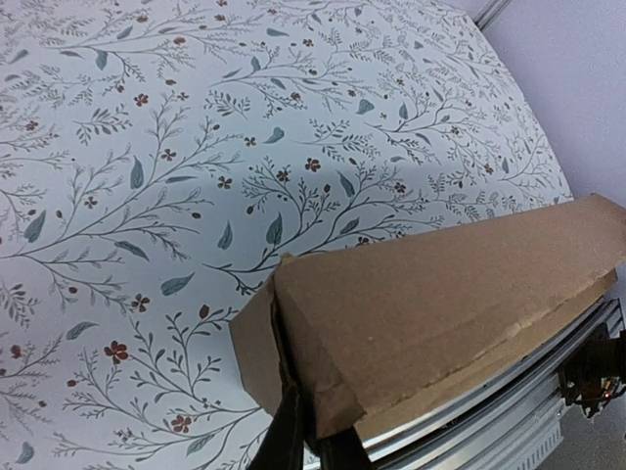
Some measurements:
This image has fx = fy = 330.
> Teleop check — nudging the hand 0.9 centimeters forward, would it still be short of the cardboard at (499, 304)? (Y/N)
Y
> Give the vertical distance between the gripper's pointing direction and the cardboard in the hand-mounted camera view. Give it in centimeters.
1.8 up
> Does reaching the cardboard mean moving the hand left or right?
right
